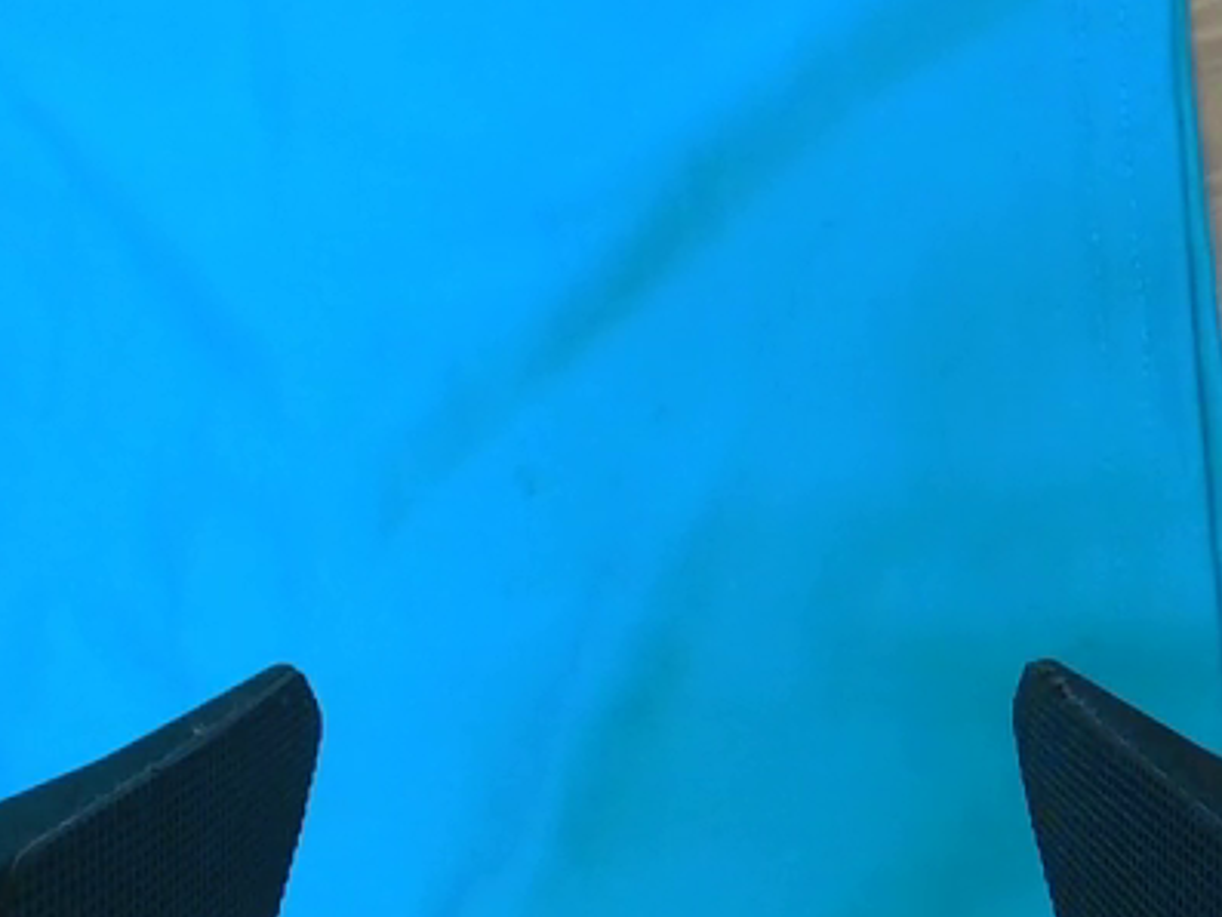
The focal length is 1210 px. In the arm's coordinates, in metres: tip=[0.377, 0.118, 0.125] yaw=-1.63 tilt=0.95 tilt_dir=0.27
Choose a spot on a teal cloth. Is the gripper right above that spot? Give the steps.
Teal cloth: at (570, 266)
Going straight down, the gripper lands at: (893, 630)
Gap right in the picture ≈ -0.073 m
Gap up in the picture ≈ 0.081 m
Picture right, in the arm's axes = (cos(yaw), sin(yaw)) = (cos(-1.63), sin(-1.63)) = (-0.059, -0.998)
Picture up, in the arm's axes = (-sin(yaw), cos(yaw)) = (0.998, -0.059)
Move = gap right × picture right + gap up × picture up = -0.073 × (-0.059, -0.998) + 0.081 × (0.998, -0.059) = (0.085, 0.068) m
Goal = tip + move = (0.377, 0.118) + (0.085, 0.068) = (0.462, 0.186) m
Distance to move = √(0.085² + 0.068²) = 0.109 m
Lined up (within 0.02 m)? 0.109 ≥ 0.02, so no
